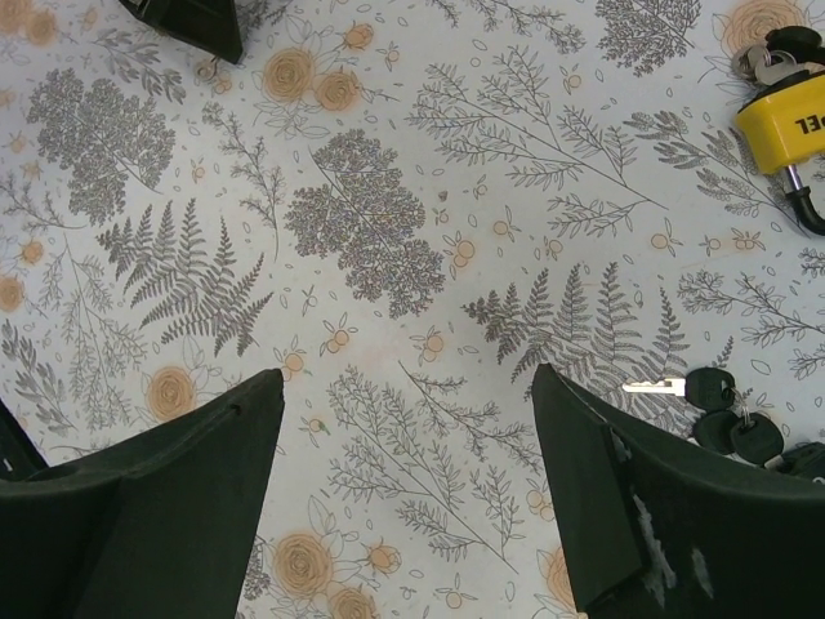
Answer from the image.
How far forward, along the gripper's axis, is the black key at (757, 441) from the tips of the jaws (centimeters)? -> 3.0
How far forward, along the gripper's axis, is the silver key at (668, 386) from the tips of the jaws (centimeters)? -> 6.5
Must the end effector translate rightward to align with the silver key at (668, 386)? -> yes
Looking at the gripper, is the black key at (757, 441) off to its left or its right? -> right
